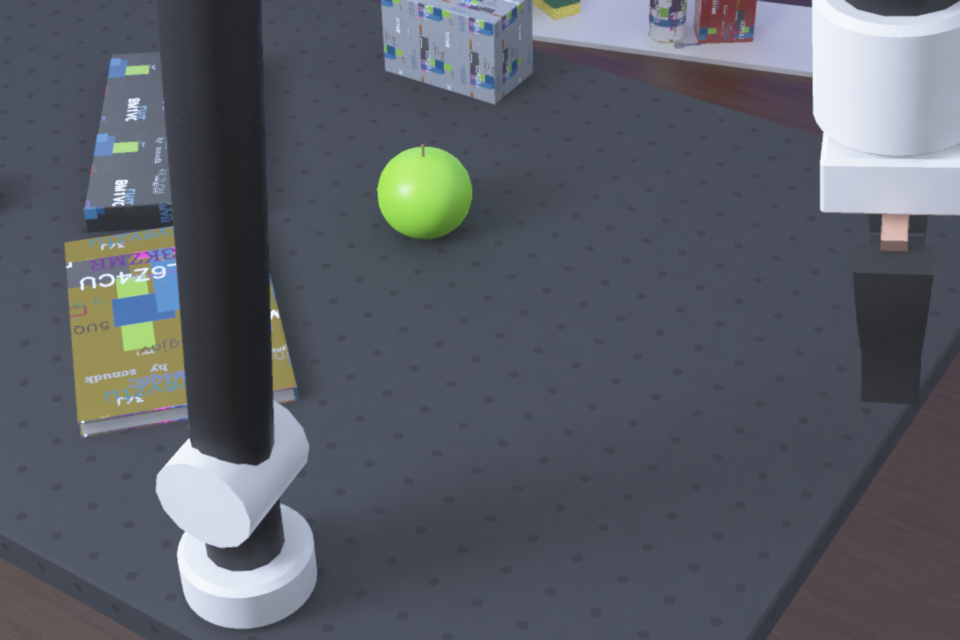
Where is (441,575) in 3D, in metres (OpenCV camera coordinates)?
(-0.024, 0.159, 1.019)

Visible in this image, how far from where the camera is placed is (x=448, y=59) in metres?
1.466

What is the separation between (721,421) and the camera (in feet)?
3.699

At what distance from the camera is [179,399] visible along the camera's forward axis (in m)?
1.135

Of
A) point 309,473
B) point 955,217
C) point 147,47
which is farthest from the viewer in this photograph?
point 147,47

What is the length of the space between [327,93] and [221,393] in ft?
2.128

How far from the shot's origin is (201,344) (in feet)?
2.845

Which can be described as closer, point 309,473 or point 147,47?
point 309,473

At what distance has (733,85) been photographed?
2.838 metres

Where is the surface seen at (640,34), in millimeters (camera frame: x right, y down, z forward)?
(292, -519, 2968)

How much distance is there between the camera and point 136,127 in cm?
140.0

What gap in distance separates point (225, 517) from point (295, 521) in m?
0.086

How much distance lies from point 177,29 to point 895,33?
0.333 m

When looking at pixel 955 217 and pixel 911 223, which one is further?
pixel 955 217

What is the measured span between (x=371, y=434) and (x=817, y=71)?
22.62 inches

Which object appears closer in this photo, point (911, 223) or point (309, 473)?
point (911, 223)

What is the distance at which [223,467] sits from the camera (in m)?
0.918

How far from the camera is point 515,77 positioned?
148.2 centimetres

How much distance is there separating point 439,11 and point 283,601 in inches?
25.32

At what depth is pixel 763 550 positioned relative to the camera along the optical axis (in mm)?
1031

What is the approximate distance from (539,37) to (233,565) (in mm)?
2119

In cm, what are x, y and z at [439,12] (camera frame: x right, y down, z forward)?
(-3.6, -27.1, 144.2)

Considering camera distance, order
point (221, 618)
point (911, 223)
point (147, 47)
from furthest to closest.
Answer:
point (147, 47) → point (221, 618) → point (911, 223)
